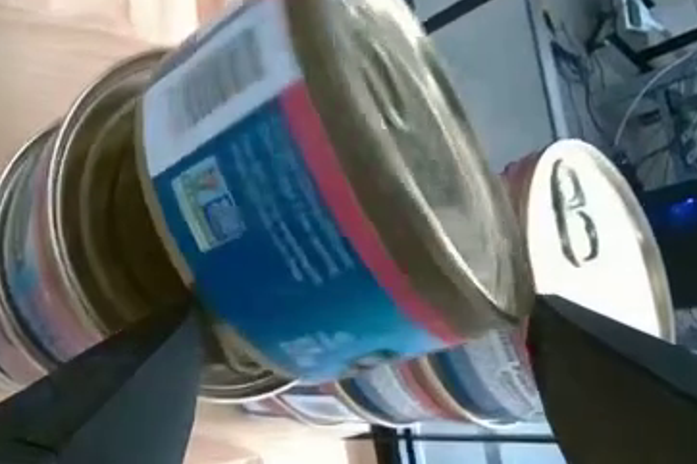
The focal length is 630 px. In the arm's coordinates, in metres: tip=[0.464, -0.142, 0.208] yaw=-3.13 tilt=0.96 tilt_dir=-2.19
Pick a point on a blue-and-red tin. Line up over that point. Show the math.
Blue-and-red tin: pixel (305, 178)
Where the gripper would land: (376, 323)
Error right in the image ≈ -0.028 m
Error up in the image ≈ 0.015 m
Image right, in the arm's axes = (cos(yaw), sin(yaw)) = (cos(-3.13), sin(-3.13)) = (-1.000, -0.012)
Image up, in the arm's axes = (-sin(yaw), cos(yaw)) = (0.012, -1.000)
Move = error right * image right + error up * image up = -0.028 * (-1.000, -0.012) + 0.015 * (0.012, -1.000) = (0.028, -0.015) m
Goal = tip + move = (0.464, -0.142) + (0.028, -0.015) = (0.492, -0.157) m
Distance to move = sqrt(0.028^2 + (-0.015)^2) = 0.032 m
Lined up to begin with (within 0.02 m)? 0.032 >= 0.02, so no
